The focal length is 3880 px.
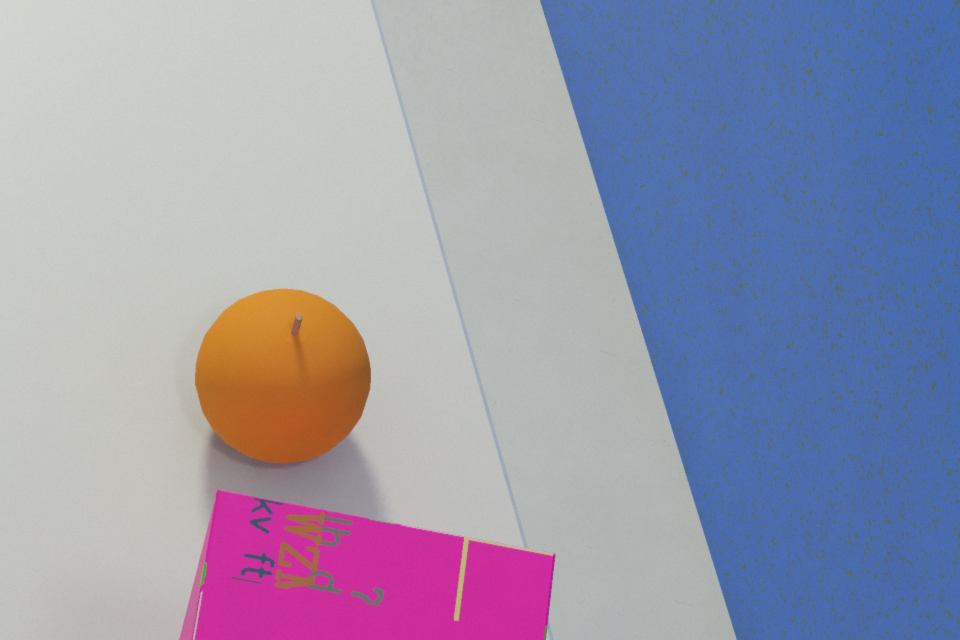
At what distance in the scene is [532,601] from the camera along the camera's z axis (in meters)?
1.134

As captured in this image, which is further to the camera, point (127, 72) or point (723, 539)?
point (723, 539)

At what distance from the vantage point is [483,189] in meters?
2.179

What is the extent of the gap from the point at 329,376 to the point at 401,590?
18.4 cm

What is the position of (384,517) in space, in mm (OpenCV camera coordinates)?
(-33, 68, 1333)

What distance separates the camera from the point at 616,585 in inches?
80.94

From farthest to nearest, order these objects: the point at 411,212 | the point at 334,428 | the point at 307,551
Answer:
the point at 411,212 → the point at 334,428 → the point at 307,551

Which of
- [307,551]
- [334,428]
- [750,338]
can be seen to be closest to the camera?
[307,551]

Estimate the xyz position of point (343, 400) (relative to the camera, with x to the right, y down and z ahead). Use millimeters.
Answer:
(-46, 27, 1304)

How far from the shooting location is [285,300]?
1.310 m

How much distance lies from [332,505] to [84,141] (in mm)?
169

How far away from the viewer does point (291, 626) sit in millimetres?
1115

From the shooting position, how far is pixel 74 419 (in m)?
1.331

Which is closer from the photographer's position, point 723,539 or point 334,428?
point 334,428

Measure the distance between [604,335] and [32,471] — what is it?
0.853 metres

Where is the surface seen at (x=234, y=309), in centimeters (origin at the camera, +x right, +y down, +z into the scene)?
(-8.3, -0.4, 131.3)

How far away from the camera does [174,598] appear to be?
1.301 metres

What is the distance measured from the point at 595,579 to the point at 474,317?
17.0 cm

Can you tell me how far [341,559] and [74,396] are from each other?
233 millimetres

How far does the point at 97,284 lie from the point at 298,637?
0.282 metres

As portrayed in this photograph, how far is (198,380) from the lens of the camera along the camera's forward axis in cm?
131.4

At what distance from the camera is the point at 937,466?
1.766 meters
